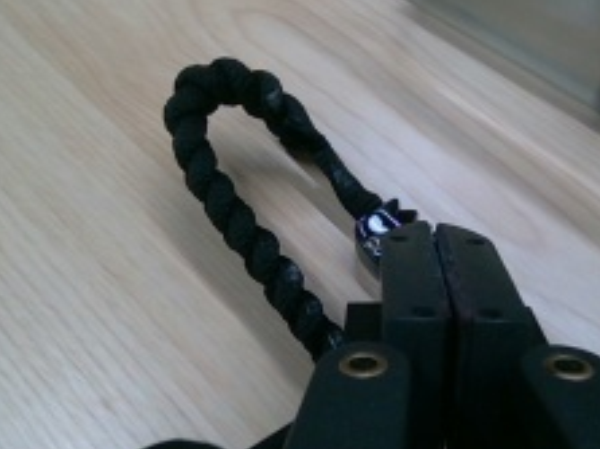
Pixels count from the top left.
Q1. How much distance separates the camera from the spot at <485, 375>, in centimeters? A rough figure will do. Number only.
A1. 7

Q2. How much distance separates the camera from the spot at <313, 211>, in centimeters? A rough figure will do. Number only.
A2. 13

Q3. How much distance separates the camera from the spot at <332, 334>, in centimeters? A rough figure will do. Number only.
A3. 10

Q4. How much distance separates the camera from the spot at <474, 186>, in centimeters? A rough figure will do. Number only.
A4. 13

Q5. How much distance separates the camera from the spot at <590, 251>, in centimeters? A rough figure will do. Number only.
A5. 12

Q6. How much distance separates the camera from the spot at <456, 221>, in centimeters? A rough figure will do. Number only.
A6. 12

